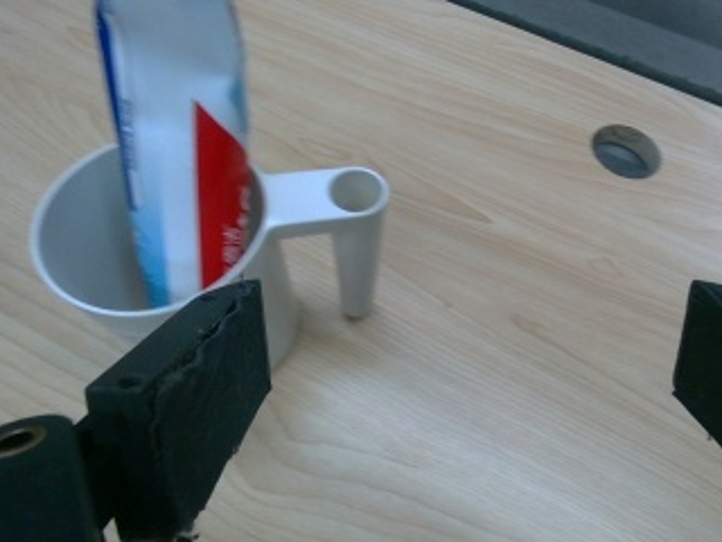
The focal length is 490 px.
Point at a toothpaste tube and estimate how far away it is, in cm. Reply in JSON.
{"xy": [170, 39], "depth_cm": 13.1}
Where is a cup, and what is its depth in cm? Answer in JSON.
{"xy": [317, 202], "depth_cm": 17.1}
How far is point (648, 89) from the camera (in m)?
0.372
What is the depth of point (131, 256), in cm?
19.9
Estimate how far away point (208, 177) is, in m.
0.156
